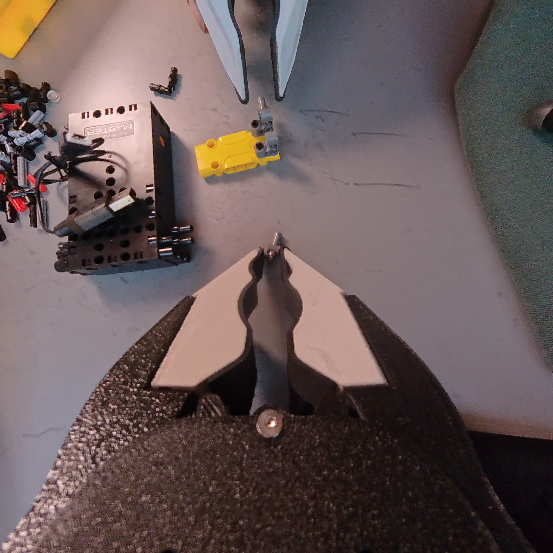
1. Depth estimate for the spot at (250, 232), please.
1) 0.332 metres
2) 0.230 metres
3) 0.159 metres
3)
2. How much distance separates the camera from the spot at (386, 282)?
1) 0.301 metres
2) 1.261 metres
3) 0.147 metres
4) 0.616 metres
3)
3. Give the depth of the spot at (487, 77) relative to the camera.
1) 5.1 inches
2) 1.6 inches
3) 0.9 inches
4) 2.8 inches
1)
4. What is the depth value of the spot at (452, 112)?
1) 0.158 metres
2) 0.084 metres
1)
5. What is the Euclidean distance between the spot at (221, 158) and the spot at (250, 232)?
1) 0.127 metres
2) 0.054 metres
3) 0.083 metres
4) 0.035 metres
2)
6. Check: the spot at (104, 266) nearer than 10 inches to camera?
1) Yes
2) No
1)
